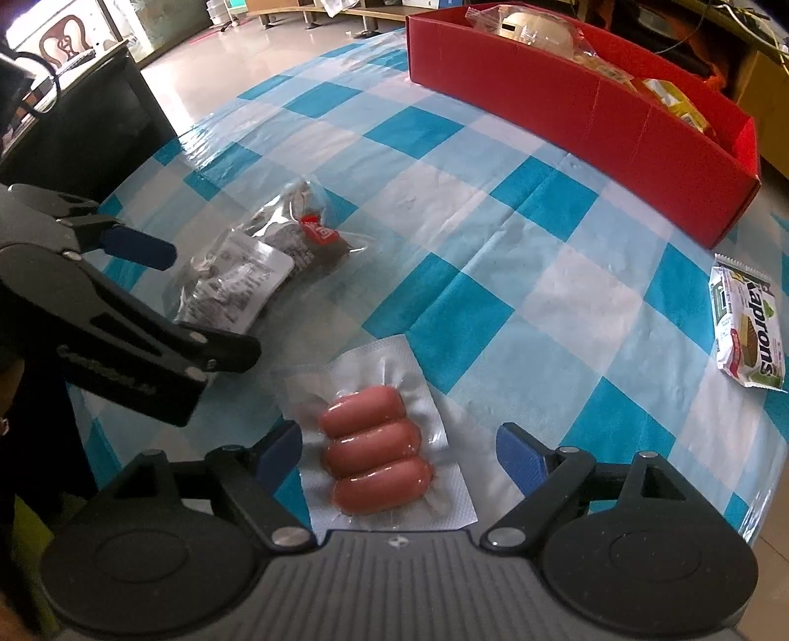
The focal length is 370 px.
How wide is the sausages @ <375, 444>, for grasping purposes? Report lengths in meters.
0.016 meters
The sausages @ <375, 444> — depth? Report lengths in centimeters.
15.0 centimeters
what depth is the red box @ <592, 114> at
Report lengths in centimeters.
17.9 centimeters
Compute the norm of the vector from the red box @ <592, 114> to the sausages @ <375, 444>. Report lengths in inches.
9.3 inches
